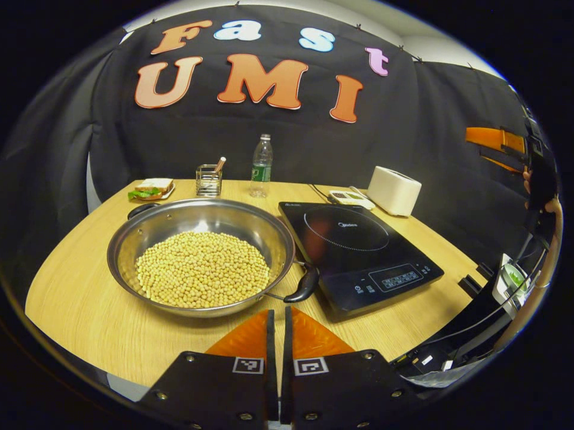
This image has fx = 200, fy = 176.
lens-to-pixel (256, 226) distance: 35.1 cm
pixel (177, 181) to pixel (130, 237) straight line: 50.6 cm
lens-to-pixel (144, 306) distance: 17.9 cm
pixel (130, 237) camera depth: 23.0 cm
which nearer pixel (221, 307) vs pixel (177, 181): Pixel (221, 307)
